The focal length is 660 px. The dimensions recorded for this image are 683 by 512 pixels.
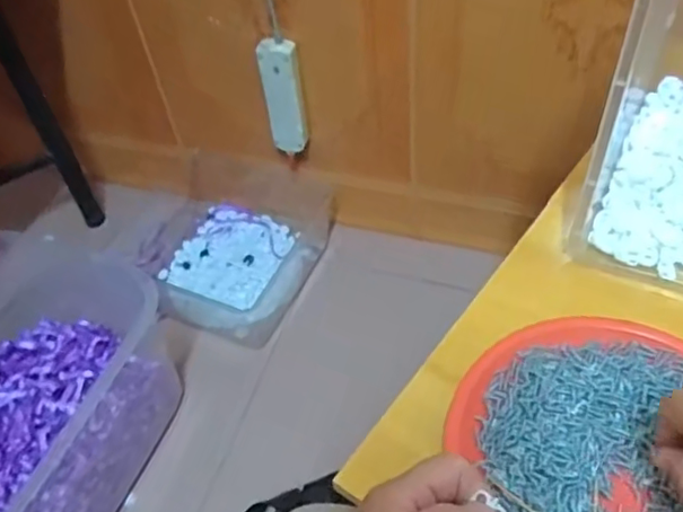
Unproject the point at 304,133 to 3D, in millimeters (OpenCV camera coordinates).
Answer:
(-62, -203, 1090)

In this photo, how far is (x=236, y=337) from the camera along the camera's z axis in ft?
3.714

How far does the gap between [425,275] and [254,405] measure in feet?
1.504

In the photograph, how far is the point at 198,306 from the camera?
1.144 metres

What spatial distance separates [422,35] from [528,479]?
2.200 ft

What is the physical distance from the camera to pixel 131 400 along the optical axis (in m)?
0.946

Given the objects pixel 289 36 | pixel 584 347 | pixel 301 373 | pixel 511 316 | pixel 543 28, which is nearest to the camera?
pixel 584 347

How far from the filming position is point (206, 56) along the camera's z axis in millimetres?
1123

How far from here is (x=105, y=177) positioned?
1.353 metres

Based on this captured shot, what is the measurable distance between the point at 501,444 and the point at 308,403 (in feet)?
2.698

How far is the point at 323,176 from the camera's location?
3.858ft

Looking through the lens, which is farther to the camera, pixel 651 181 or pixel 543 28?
pixel 543 28

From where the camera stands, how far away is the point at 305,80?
1010mm

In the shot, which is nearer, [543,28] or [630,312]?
[630,312]

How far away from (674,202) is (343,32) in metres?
0.565

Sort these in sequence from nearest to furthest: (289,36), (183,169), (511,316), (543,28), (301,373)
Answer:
(511,316), (543,28), (289,36), (301,373), (183,169)

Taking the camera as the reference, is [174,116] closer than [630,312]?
No

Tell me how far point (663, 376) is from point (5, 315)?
1.191 meters

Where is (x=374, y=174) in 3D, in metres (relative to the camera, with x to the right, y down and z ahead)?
(0.057, -0.143, 1.147)

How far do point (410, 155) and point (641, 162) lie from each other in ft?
1.904

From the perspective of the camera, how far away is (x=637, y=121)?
1.764 ft

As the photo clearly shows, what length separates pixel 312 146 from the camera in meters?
1.119

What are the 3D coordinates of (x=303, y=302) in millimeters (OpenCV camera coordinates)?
(-70, 85, 1196)
